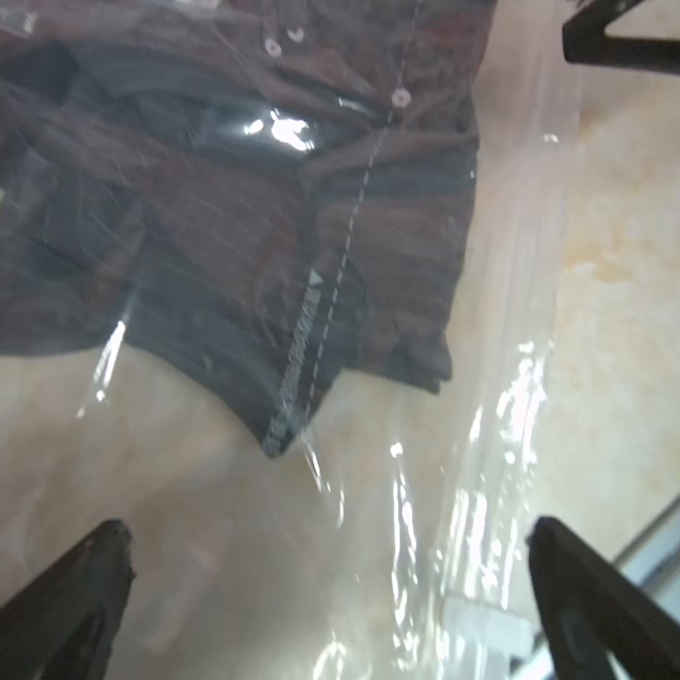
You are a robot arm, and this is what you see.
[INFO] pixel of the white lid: Not in frame
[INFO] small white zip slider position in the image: (485, 619)
